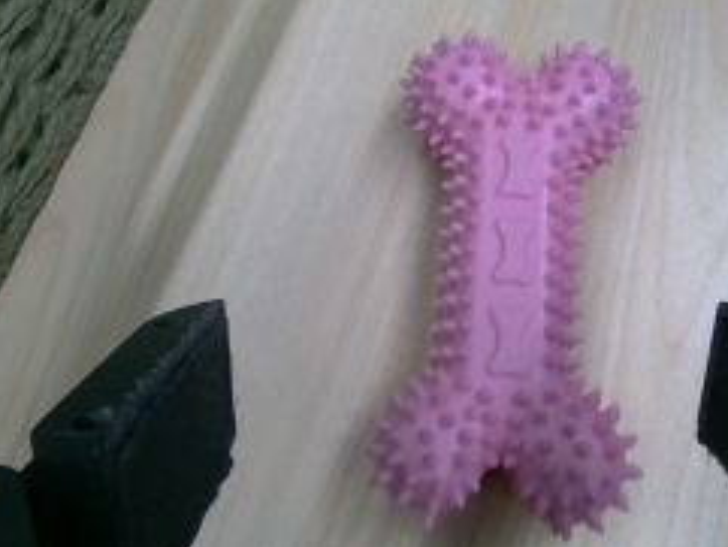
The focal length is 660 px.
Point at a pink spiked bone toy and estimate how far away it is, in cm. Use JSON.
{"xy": [496, 409], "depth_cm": 13.7}
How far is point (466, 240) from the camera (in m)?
0.15
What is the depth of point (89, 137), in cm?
18.6
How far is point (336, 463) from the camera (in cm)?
16.2
